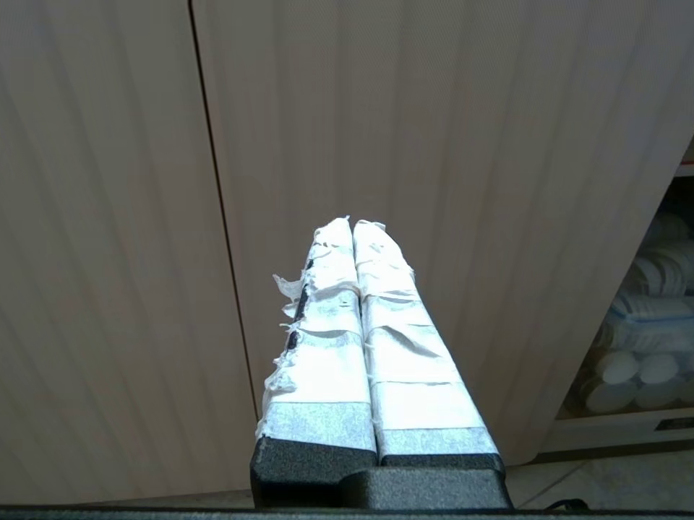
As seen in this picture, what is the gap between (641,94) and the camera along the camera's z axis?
404 millimetres

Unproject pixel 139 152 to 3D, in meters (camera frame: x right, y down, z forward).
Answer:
(-0.161, -0.083, 0.360)

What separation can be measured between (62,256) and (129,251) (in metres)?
0.059

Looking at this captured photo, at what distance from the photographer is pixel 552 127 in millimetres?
408

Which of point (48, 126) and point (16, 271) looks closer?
point (48, 126)

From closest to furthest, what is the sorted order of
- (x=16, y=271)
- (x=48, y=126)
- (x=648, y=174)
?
1. (x=48, y=126)
2. (x=16, y=271)
3. (x=648, y=174)

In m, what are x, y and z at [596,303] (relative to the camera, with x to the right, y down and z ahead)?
(0.279, 0.050, 0.552)

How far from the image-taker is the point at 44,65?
1.031ft

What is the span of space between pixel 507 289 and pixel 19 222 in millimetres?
470

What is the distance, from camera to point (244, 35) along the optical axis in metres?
0.325

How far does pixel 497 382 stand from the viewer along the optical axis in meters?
0.616

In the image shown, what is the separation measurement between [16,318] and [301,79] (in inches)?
14.06

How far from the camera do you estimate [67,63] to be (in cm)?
31.5

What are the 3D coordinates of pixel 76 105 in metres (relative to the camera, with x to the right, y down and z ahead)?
(-0.196, -0.113, 0.332)

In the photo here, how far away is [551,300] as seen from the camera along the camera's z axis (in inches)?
21.19

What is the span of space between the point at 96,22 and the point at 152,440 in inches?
19.10

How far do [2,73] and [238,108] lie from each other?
6.41 inches

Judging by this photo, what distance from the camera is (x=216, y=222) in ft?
1.340

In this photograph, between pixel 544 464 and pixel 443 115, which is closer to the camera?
pixel 443 115

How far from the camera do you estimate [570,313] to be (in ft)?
1.821

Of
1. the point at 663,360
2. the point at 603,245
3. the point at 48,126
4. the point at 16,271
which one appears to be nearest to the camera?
the point at 48,126

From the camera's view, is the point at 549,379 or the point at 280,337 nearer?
the point at 280,337

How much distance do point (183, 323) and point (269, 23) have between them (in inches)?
11.53
